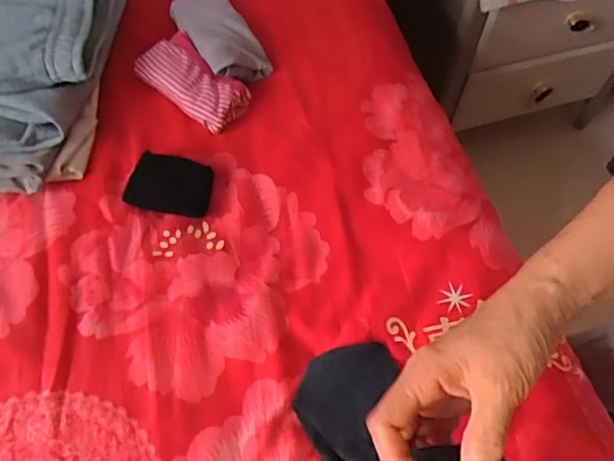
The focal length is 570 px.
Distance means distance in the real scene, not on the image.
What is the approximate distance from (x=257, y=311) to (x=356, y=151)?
0.717ft

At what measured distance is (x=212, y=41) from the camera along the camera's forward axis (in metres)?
0.674

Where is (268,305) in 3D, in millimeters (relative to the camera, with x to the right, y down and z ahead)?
(-37, 72, 543)

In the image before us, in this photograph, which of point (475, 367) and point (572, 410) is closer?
point (475, 367)

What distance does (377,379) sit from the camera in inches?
20.26

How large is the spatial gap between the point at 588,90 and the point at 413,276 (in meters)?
0.944

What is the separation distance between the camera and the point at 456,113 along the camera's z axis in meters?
1.173

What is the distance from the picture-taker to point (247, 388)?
0.514 m

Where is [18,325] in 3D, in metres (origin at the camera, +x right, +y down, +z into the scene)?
(-0.269, 0.089, 0.528)

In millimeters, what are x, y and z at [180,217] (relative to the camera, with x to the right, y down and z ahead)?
(-132, -14, 594)

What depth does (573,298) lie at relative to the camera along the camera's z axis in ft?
1.030

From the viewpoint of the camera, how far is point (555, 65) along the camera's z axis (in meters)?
1.132

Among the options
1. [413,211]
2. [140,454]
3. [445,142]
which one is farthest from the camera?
[445,142]

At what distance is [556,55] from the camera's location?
3.640ft

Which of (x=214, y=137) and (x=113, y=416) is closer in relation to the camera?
(x=113, y=416)

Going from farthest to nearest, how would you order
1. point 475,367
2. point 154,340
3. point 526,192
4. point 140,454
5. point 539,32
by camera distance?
point 526,192 → point 539,32 → point 154,340 → point 140,454 → point 475,367

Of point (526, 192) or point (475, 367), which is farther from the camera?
point (526, 192)

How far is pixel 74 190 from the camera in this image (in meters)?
0.609

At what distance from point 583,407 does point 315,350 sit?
24.6 centimetres

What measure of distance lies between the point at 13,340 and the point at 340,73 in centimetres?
45.1

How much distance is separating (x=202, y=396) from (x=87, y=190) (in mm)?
261

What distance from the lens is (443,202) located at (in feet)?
2.010

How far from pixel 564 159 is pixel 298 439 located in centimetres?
125.9
